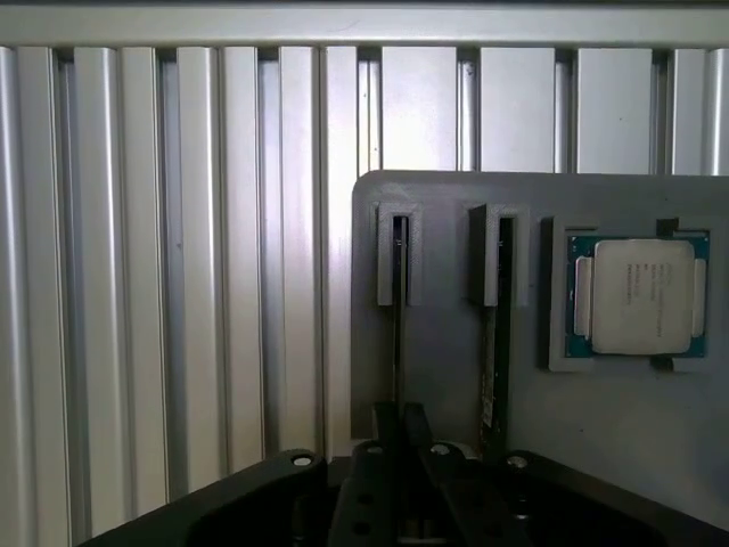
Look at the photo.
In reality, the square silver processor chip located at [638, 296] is 3.9 cm wide.
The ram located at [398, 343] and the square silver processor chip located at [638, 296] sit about 8.8 cm from each other.
